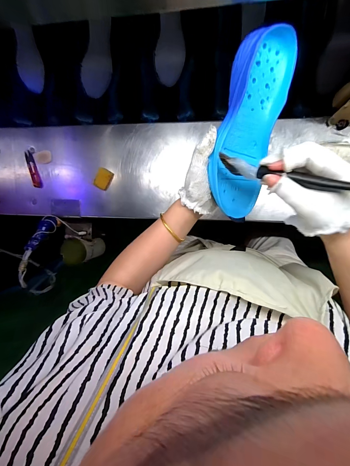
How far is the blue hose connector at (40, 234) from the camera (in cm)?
60.6
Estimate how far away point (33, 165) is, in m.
0.66
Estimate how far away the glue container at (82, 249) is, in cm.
77.3
